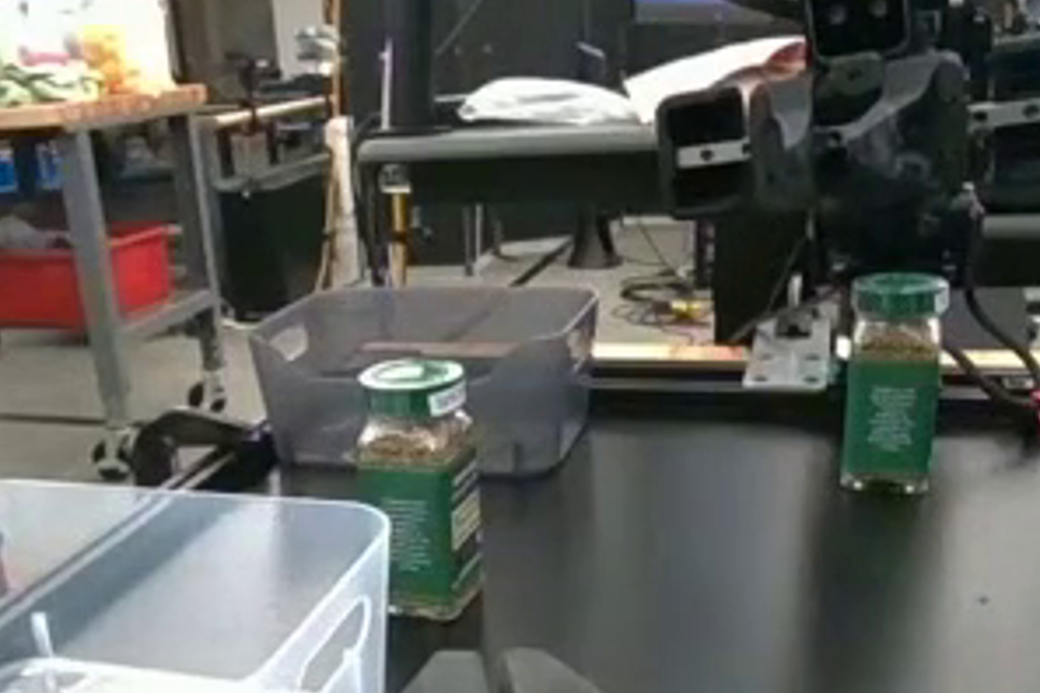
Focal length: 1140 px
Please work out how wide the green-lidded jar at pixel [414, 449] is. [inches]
2.0
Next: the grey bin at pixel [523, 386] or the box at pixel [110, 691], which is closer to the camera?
box
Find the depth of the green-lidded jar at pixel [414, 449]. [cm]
47.4
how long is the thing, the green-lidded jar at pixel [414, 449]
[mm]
110
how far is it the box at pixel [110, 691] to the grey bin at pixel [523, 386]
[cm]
28.8
